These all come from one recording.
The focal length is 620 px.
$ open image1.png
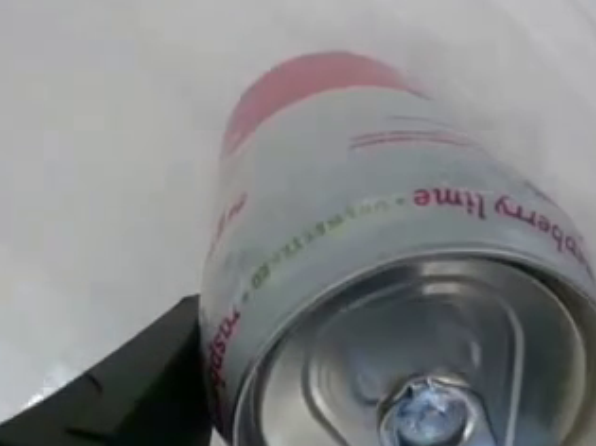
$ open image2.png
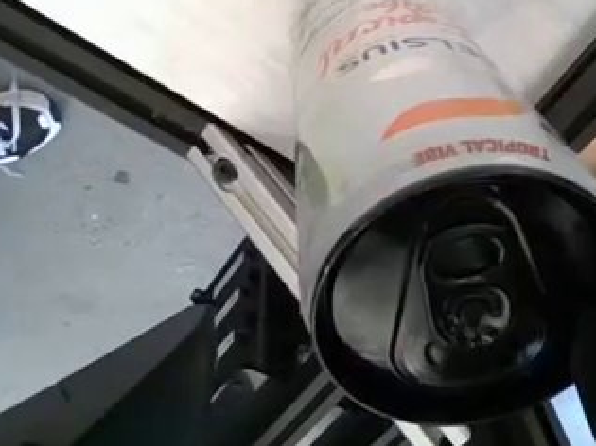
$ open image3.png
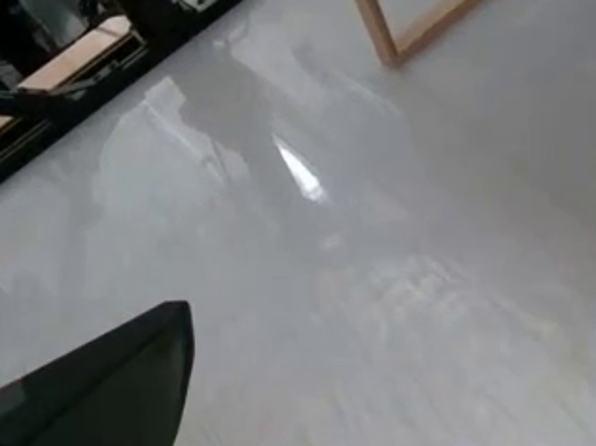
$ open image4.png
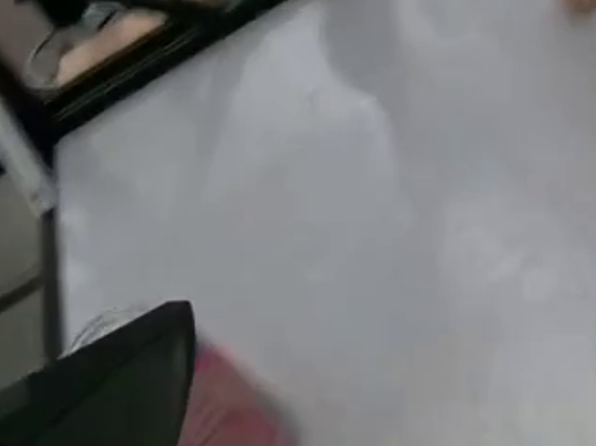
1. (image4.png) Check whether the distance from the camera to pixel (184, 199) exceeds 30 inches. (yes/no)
No
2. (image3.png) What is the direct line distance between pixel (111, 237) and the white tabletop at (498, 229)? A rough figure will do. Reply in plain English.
The actual distance between pixel (111, 237) and the white tabletop at (498, 229) is close to 13 inches.
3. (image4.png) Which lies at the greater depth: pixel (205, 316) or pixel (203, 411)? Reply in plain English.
For pixel (205, 316) versus pixel (203, 411), the deeper object is pixel (205, 316).
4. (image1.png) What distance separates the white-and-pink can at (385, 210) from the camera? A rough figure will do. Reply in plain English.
The estimated depth of the white-and-pink can at (385, 210) from the camera is 3 inches.
